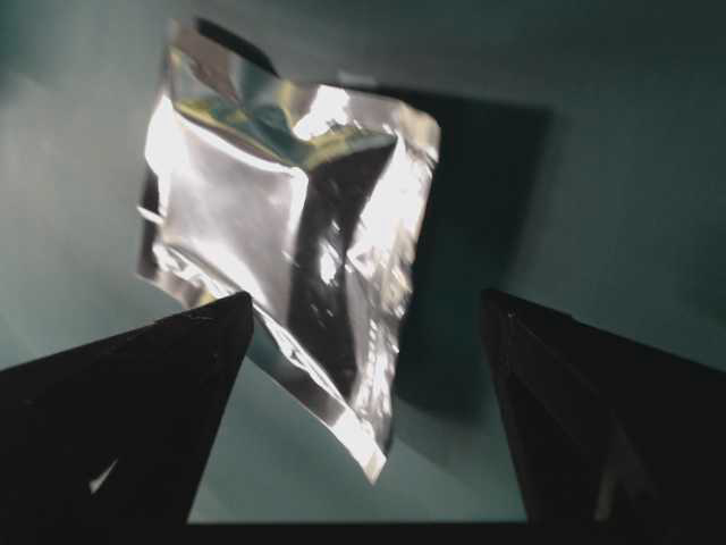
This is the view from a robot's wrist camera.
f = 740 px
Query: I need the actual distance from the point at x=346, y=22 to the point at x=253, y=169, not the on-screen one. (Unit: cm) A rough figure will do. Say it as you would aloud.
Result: Six centimetres.
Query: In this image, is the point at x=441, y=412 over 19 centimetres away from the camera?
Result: Yes.
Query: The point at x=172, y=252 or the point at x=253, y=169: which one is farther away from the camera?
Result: The point at x=172, y=252.
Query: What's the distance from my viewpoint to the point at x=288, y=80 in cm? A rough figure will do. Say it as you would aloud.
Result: Twenty-seven centimetres.
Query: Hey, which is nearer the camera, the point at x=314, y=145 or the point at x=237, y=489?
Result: The point at x=314, y=145.
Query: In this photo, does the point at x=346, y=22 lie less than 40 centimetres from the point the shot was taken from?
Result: Yes.
